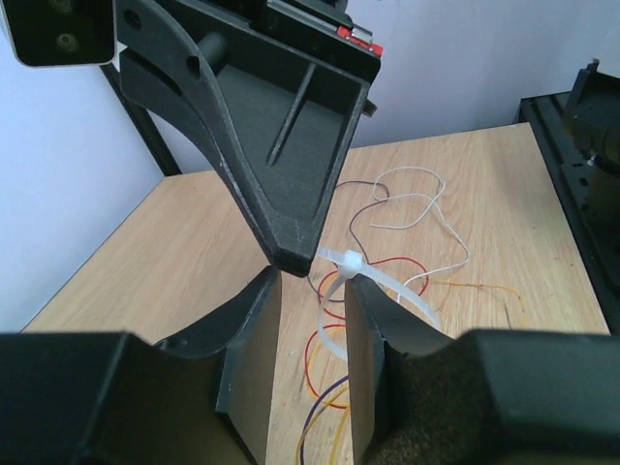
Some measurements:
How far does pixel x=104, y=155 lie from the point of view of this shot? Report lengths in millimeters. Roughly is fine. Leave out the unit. 736
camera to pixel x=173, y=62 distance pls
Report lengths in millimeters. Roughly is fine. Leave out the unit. 140
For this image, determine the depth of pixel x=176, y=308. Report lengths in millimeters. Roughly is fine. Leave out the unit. 481
